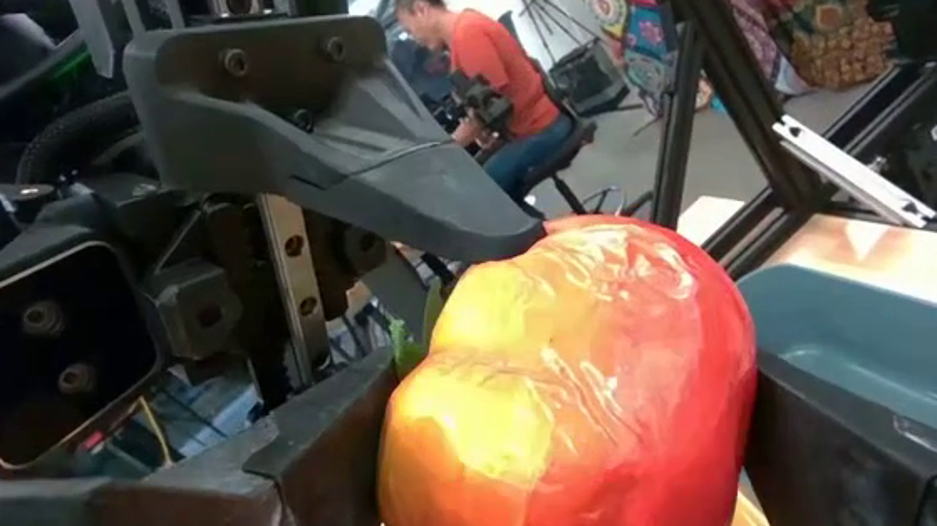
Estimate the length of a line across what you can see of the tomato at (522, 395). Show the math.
True size: about 5.9 cm
Edges: (393, 395), (753, 395)
Size in pixels = 753 - 393 = 360 px
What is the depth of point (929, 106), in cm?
54.2
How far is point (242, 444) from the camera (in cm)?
6.7
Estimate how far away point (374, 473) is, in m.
0.087
